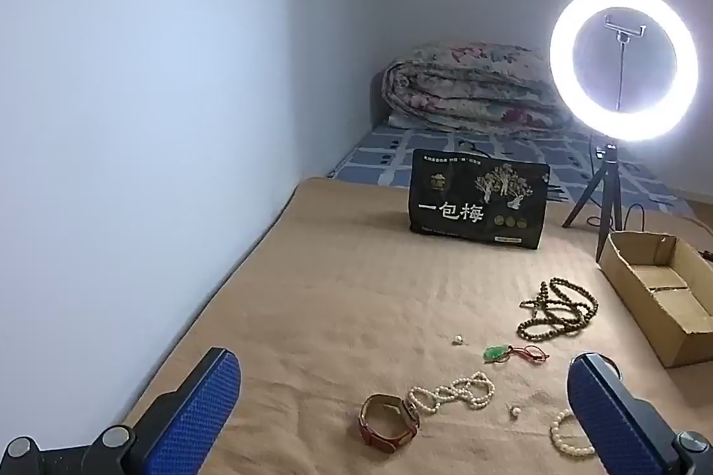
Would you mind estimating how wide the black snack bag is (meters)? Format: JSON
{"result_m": 0.147}
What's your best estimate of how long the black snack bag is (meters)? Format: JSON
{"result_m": 0.236}
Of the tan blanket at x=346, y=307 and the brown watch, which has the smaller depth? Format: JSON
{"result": "brown watch"}
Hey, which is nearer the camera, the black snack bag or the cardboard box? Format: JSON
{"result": "cardboard box"}
